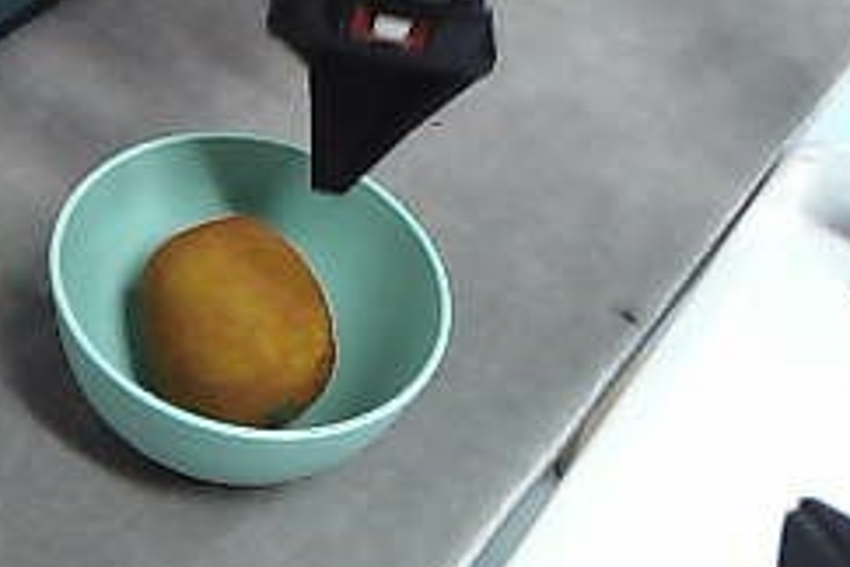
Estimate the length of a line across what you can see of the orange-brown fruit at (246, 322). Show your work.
Physical size ≈ 5.9 cm
Edges: (134, 322), (330, 322)
Size in the image = 330 − 134 = 196 px
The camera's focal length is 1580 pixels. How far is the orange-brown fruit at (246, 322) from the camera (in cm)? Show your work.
Distance = focal length × physical size ÷ size in the image = 1580 × 5.9 ÷ 196 = 47.6 cm
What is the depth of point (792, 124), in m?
0.649
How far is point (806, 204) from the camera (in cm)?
61.0
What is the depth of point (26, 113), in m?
0.577
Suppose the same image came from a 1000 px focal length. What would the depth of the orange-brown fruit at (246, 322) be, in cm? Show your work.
Distance = focal length × physical size ÷ size in the image = 1000 × 5.9 ÷ 196 = 30.1 cm
